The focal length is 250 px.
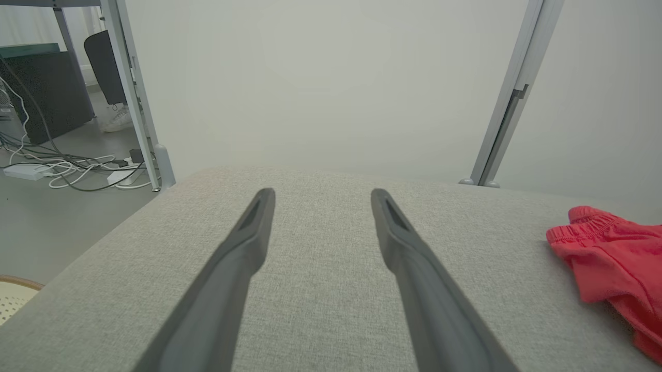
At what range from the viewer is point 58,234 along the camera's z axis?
2.797 ft

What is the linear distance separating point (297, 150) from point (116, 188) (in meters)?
0.93

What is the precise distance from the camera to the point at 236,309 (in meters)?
0.07

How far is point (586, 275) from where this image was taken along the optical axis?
21.8 centimetres

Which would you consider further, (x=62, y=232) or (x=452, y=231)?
(x=62, y=232)

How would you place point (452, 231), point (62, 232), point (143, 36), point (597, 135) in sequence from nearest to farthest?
point (452, 231) → point (597, 135) → point (143, 36) → point (62, 232)

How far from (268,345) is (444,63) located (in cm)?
64.8

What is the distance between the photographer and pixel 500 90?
0.60m

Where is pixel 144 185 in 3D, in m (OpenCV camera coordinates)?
(-0.833, 0.024, 1.128)

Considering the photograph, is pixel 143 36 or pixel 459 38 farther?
pixel 143 36

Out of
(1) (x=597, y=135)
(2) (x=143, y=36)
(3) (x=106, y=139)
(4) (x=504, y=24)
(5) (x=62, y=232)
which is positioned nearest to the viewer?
(4) (x=504, y=24)

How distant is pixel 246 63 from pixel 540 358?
752 mm

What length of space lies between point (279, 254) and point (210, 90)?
62.9 centimetres

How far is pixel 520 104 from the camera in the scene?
607mm

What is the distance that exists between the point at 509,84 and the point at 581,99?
17.6 cm

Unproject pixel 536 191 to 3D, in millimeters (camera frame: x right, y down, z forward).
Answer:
(584, 32, 702)

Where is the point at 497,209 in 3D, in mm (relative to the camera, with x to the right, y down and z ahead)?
(237, 42, 353)

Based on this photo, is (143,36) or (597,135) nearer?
(597,135)

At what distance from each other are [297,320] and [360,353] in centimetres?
5.5

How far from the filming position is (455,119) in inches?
25.43

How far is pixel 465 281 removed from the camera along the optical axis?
237mm

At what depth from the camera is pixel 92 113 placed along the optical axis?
1.75m

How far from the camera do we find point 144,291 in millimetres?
224
